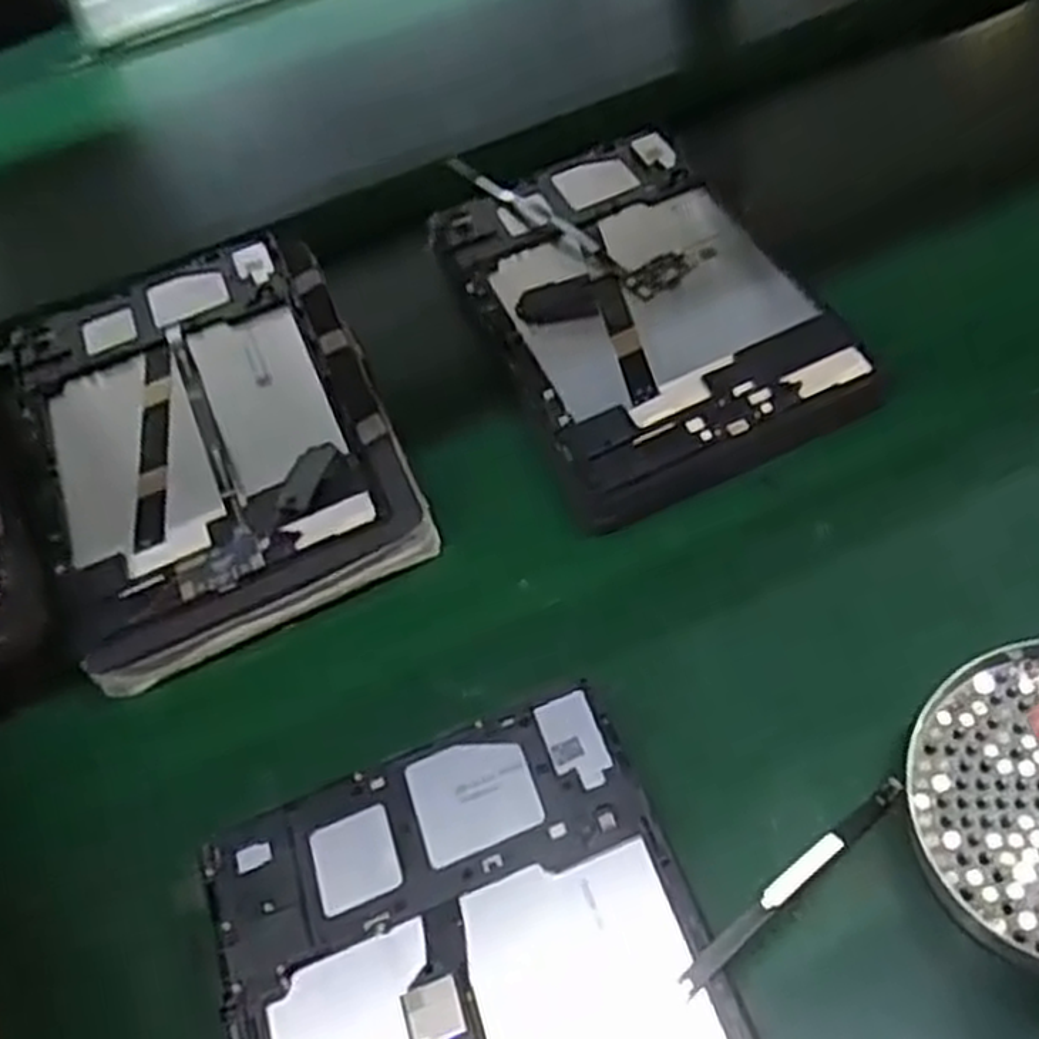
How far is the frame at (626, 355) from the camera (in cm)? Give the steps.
Endpoints: (454, 159), (647, 514)
True span ≈ 20.5 cm
Span in the image = √((647 - 454)² + (514 - 159)²) = 404 px
Focal length ≈ 1030 px
Depth = focal length × true span / span in the image = 1030 × 20.5 / 404 = 52.3 cm
